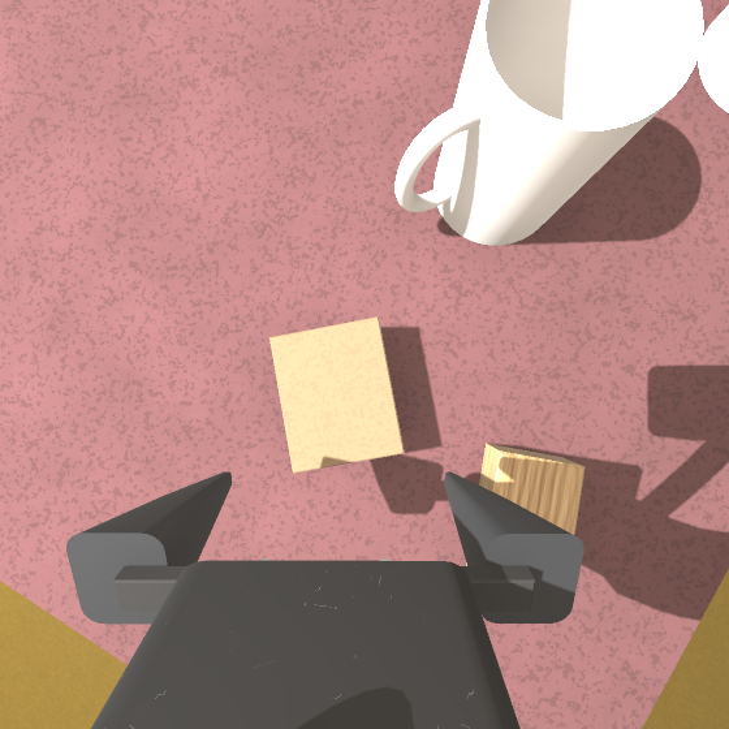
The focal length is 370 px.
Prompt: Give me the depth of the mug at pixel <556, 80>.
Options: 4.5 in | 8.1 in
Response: 8.1 in

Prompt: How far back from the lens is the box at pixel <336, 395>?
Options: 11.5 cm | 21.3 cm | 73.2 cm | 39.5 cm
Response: 21.3 cm

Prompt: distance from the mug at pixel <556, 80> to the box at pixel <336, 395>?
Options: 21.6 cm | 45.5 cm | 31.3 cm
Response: 21.6 cm

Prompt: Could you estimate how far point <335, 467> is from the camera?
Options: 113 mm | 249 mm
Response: 249 mm

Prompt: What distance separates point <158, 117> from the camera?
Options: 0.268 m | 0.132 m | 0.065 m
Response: 0.268 m

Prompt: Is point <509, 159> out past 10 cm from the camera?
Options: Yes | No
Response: Yes

